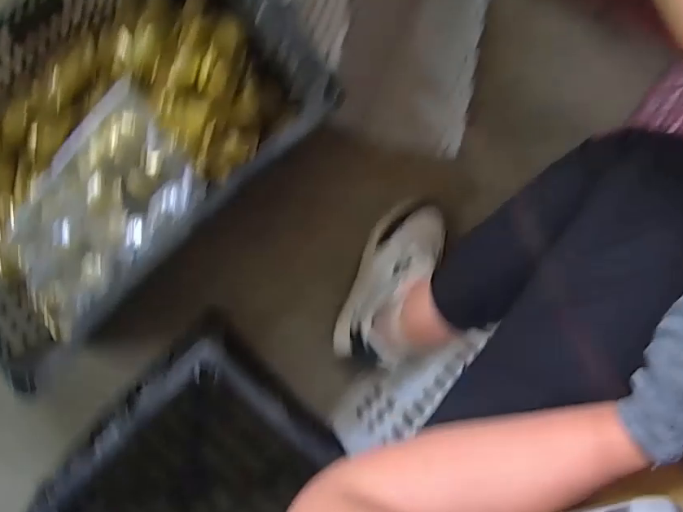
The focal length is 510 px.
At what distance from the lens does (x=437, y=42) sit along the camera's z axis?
0.711m

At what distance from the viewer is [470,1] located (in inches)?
28.06

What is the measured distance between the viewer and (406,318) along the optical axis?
0.575 m

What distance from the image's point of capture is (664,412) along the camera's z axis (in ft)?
0.805

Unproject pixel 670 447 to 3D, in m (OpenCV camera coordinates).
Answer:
(0.187, 0.128, 0.246)

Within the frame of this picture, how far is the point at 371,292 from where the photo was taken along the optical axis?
0.645 metres

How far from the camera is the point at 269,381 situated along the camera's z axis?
701 mm

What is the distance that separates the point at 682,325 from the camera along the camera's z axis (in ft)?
0.814

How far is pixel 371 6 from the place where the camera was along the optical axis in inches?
27.38

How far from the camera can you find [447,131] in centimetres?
72.2
